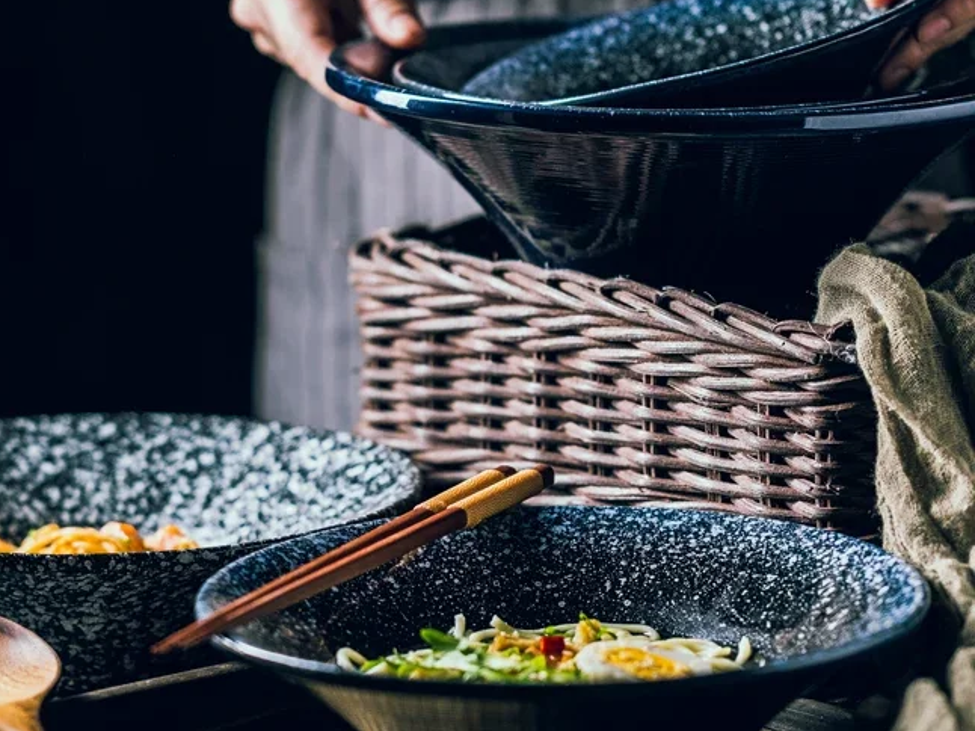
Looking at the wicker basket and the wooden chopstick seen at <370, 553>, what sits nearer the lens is the wooden chopstick.
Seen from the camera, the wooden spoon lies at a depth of 73.1 cm.
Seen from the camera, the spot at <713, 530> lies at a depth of 80.3 cm.
